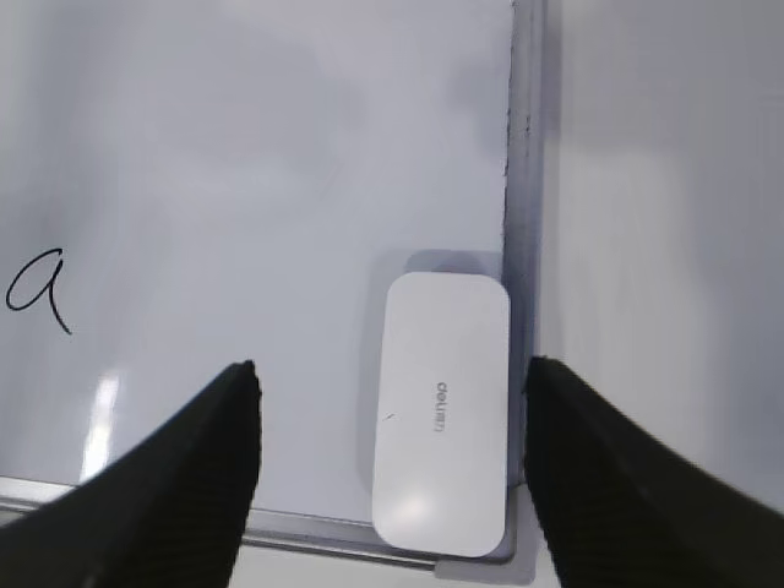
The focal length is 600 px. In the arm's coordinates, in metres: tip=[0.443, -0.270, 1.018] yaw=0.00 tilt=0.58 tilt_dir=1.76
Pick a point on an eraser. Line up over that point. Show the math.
Eraser: at (441, 410)
Spot straight below the gripper: (425, 374)
Error right in the picture ~ 0.007 m
Error up in the picture ~ -0.016 m
Picture right, in the arm's axes = (cos(yaw), sin(yaw)) = (cos(0.00), sin(0.00)) = (1.000, 0.000)
Picture up, in the arm's axes = (-sin(yaw), cos(yaw)) = (0.000, 1.000)
Move = error right * picture right + error up * picture up = 0.007 * (1.000, 0.000) + (-0.016) * (0.000, 1.000) = (0.007, -0.016) m
Target = tip + move = (0.443, -0.270) + (0.007, -0.016) = (0.450, -0.286) m
Distance to move = sqrt(0.007**2 + (-0.016)**2) = 0.017 m
Already lined up (within 0.02 m)? 0.017 < 0.02, so yes
